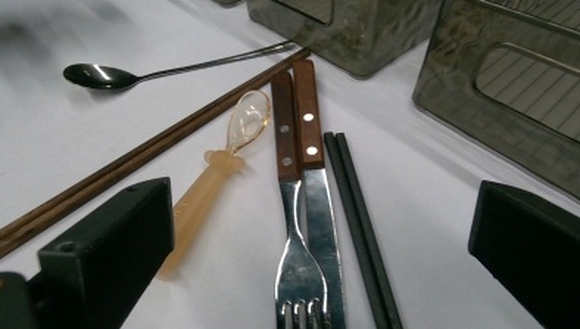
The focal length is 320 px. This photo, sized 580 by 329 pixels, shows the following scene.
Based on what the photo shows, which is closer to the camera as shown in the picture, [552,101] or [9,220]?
[9,220]

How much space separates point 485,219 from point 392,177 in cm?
10.0

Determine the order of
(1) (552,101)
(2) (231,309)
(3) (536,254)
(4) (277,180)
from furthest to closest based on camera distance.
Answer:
(1) (552,101) > (4) (277,180) > (2) (231,309) > (3) (536,254)

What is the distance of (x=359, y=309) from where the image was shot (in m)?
0.143

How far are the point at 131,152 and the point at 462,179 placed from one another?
20.3 centimetres

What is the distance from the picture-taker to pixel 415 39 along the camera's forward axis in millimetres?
256

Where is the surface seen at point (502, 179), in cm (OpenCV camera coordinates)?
(12.0, 0.8, 18.0)

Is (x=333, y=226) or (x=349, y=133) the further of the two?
(x=349, y=133)

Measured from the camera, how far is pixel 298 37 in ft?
0.885

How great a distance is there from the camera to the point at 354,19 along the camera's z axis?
215 millimetres

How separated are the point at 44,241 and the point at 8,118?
0.135 metres

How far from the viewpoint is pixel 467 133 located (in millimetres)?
197

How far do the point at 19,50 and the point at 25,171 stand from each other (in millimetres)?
177

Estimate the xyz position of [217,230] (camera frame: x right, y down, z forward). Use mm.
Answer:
(-39, 36, 172)

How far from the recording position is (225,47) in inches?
11.18

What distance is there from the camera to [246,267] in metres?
0.158

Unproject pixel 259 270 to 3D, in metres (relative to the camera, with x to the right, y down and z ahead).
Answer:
(-0.015, 0.052, 0.156)

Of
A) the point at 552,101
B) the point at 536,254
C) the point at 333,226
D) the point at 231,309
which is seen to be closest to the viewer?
the point at 536,254

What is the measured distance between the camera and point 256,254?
162 millimetres

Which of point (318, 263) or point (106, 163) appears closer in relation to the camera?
point (318, 263)

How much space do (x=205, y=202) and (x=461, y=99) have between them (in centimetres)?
15.9

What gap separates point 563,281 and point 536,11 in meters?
0.320

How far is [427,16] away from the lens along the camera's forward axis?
9.78 inches
